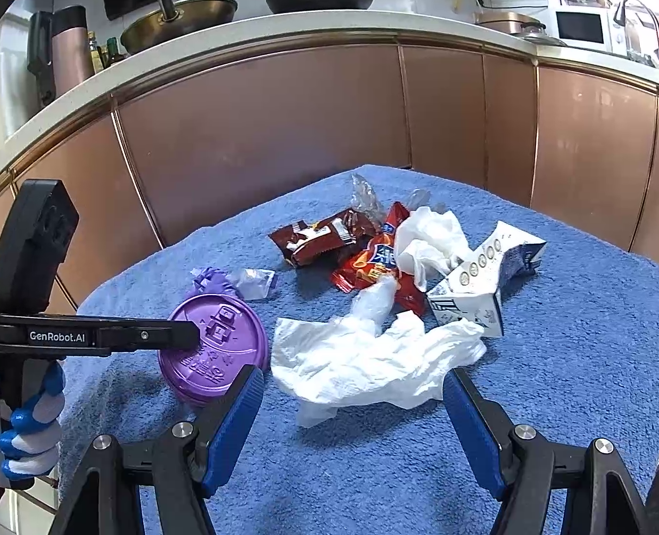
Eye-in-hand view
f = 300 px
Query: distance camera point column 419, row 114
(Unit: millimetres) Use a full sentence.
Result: Point column 419, row 114 is at a depth of 613 mm.
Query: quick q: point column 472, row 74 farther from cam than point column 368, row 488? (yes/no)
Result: Yes
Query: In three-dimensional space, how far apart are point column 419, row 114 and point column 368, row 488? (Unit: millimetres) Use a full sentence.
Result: Going straight from point column 419, row 114 to point column 368, row 488 covers 708 mm.
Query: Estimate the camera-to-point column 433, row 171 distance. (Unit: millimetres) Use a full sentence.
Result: Point column 433, row 171 sits 709 mm from the camera.
